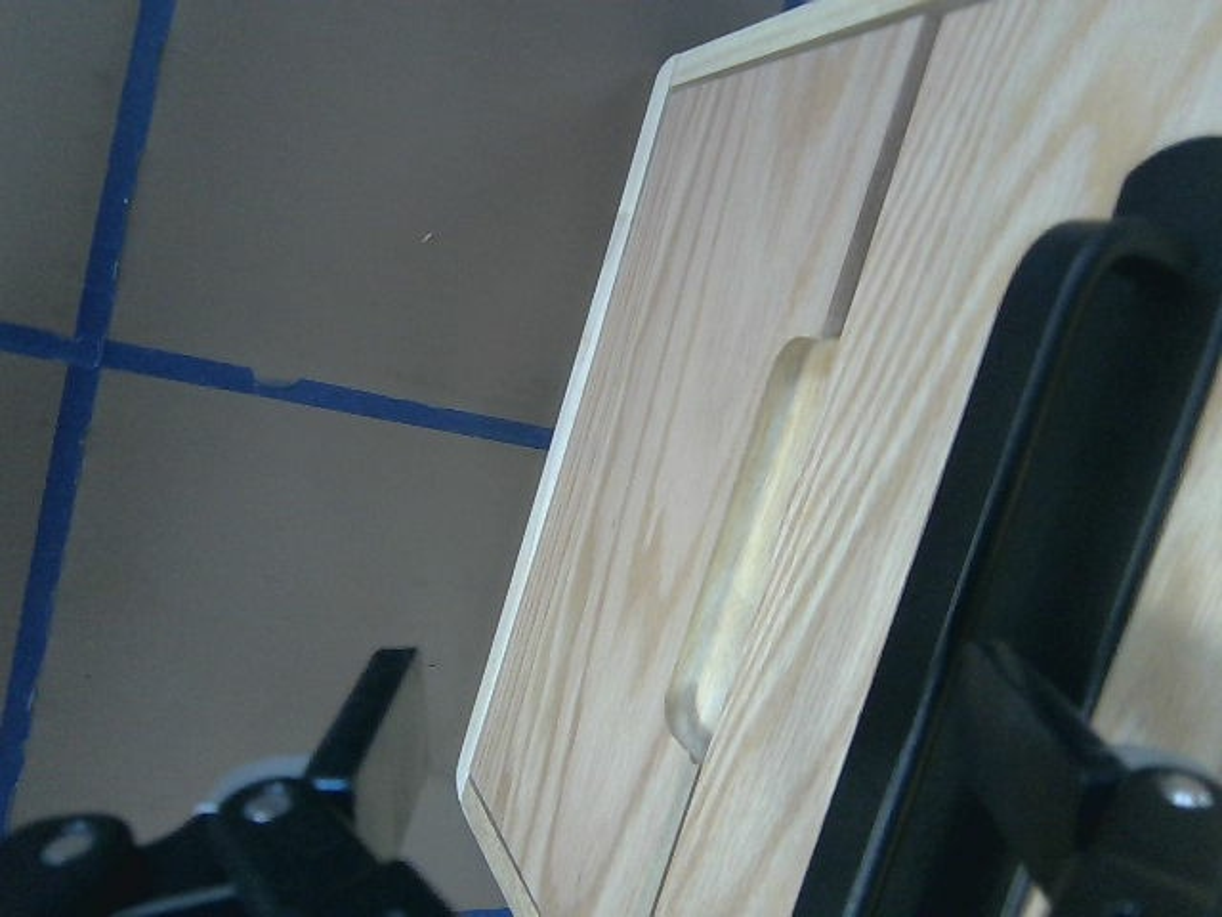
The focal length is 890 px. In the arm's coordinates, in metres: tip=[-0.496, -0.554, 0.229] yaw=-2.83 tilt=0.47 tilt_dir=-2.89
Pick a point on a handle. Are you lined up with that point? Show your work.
Handle: at (1070, 480)
Where the gripper would land: (405, 435)
Gap right in the image ≈ 0.059 m
Gap up in the image ≈ 0.033 m, ignoring height (the point only appears below the landing spot because of the viewpoint)
Image right, in the arm's axes = (cos(yaw), sin(yaw)) = (cos(-2.83), sin(-2.83)) = (-0.952, -0.307)
Image up, in the arm's axes = (-sin(yaw), cos(yaw)) = (0.307, -0.952)
Move = gap right * image right + gap up * image up = 0.059 * (-0.952, -0.307) + 0.033 * (0.307, -0.952) = (-0.046, -0.050) m
Target = tip + move = (-0.496, -0.554) + (-0.046, -0.050) = (-0.542, -0.604) m
Distance to move = sqrt((-0.046)^2 + (-0.050)^2) = 0.068 m
Lined up (within 0.02 m)? 0.068 >= 0.02, so no
